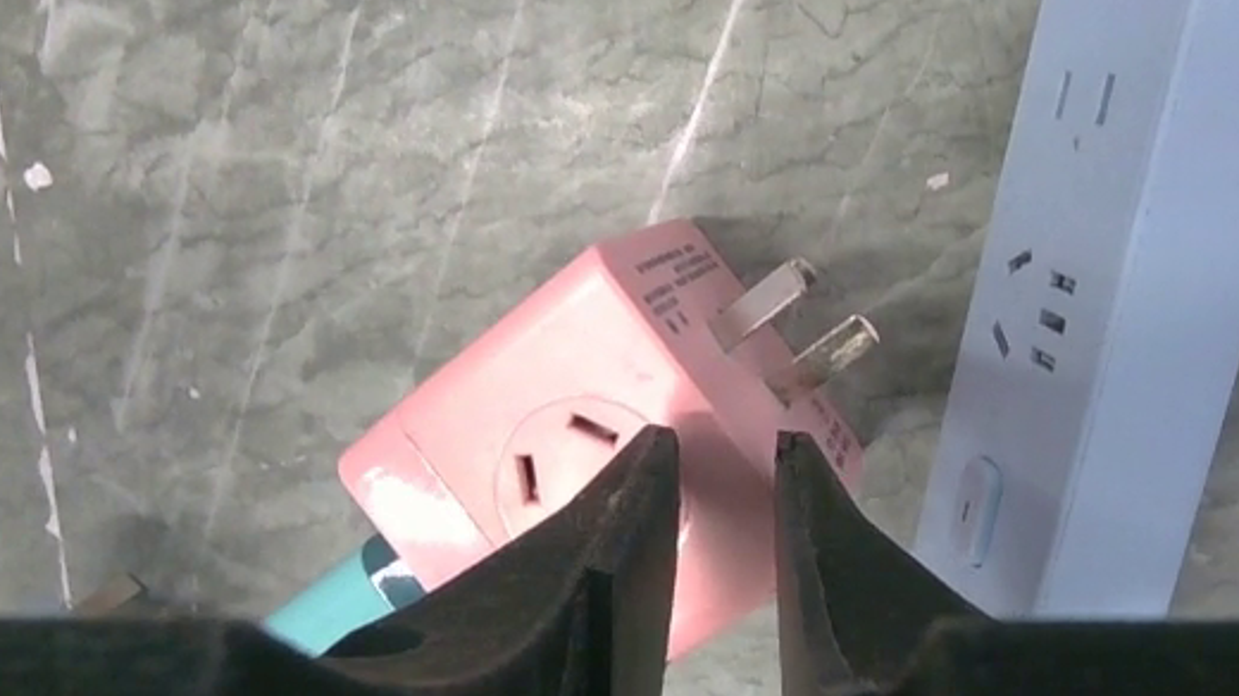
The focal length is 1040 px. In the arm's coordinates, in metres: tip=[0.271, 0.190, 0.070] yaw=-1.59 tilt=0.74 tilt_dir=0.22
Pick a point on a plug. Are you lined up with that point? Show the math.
Plug: pixel (637, 346)
Where the gripper would land, going straight down: (731, 441)
Error right in the image ≈ -0.014 m
Error up in the image ≈ 0.015 m
Image right, in the arm's axes = (cos(yaw), sin(yaw)) = (cos(-1.59), sin(-1.59)) = (-0.019, -1.000)
Image up, in the arm's axes = (-sin(yaw), cos(yaw)) = (1.000, -0.019)
Move = error right × image right + error up × image up = -0.014 × (-0.019, -1.000) + 0.015 × (1.000, -0.019) = (0.015, 0.014) m
New position = tip + move = (0.271, 0.190) + (0.015, 0.014) = (0.286, 0.204) m
Length of the move = √(0.015² + 0.014²) = 0.021 m
Lined up (within 0.02 m)? 0.021 ≥ 0.02, so no
